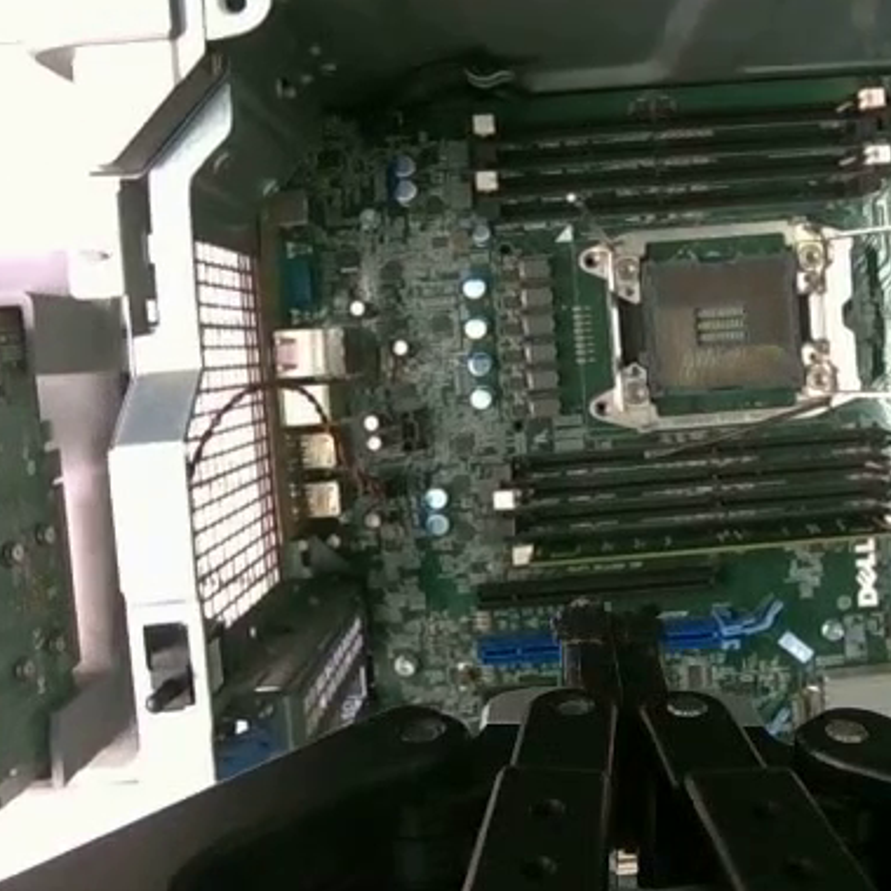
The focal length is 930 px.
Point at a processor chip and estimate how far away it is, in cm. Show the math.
Location: (720, 318)
Opposite edges: (646, 329), (798, 321)
Size in pixels = sqrt((798 - 646)**2 + (329 - 321)**2) = 152 px
True size ~ 5.8 cm
Distance from the camera = focal length * true size / size in pixels = 930 * 5.8 / 152 = 35.5 cm
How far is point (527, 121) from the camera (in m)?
0.344
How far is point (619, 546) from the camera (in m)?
0.349
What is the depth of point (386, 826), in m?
0.093
